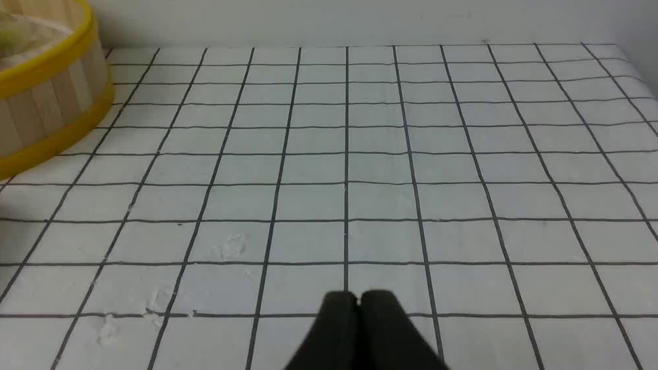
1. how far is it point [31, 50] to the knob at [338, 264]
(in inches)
I can't find the knob in this picture.
